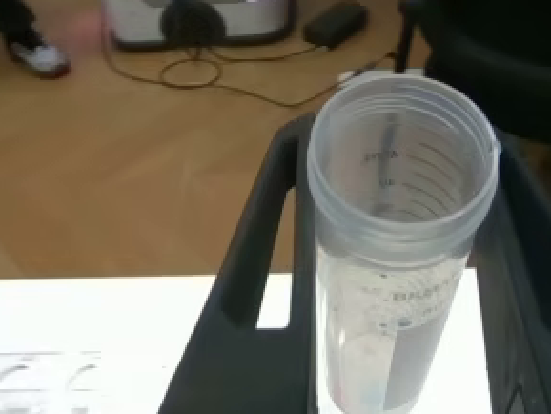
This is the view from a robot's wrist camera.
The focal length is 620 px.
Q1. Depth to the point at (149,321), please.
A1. Roughly 39.9 cm from the viewpoint.

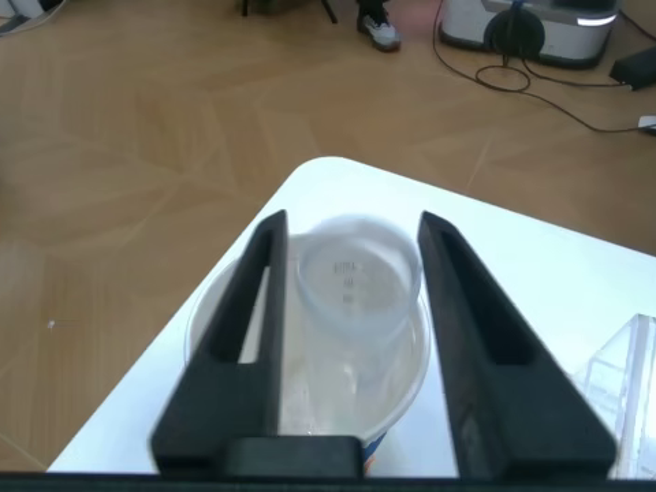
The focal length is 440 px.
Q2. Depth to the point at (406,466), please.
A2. Roughly 19.4 cm from the viewpoint.

